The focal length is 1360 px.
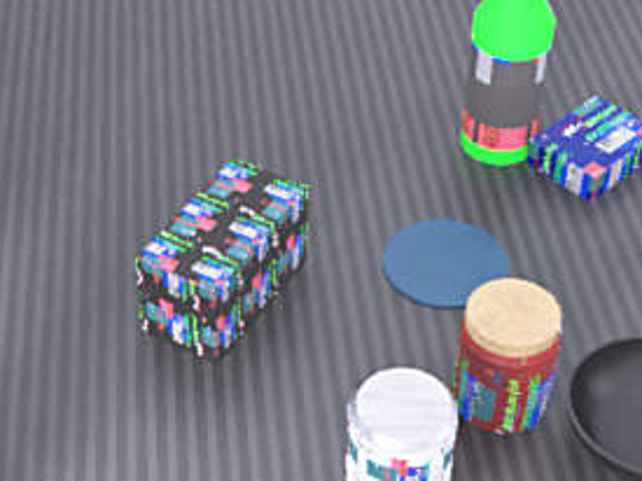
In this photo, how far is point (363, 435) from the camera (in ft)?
2.692

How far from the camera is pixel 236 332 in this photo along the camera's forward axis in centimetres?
102.6

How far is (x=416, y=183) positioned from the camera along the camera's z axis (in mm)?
1173

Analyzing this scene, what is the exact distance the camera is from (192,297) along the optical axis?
0.979 m

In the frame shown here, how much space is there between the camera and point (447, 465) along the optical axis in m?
0.845

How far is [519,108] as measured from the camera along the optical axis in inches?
45.39

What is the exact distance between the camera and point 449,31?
1.340 m
